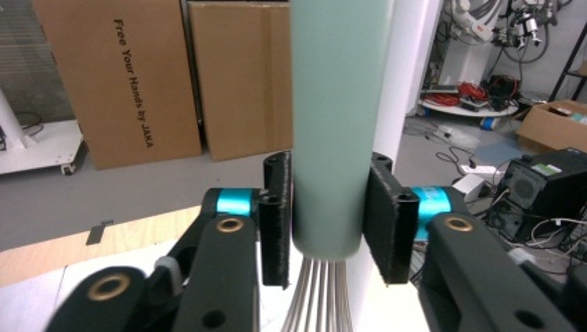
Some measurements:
From the camera's viewpoint, the closer of the spot at pixel (281, 101) and the spot at pixel (313, 173) is the spot at pixel (313, 173).
Of the two, the spot at pixel (244, 112) and the spot at pixel (380, 289), the one nearest the camera is the spot at pixel (380, 289).
Comparing how far the spot at pixel (290, 140) and the spot at pixel (129, 253) are from the camera, the nearer is the spot at pixel (129, 253).
The camera is separated from the spot at pixel (216, 53) by 1.66 m.
The vector from the spot at pixel (380, 289) to the spot at pixel (290, 140) has a length of 1.76 m.
Measured in 3D, the distance from the spot at pixel (281, 101) to the spot at pixel (216, 53) is 0.51 m.
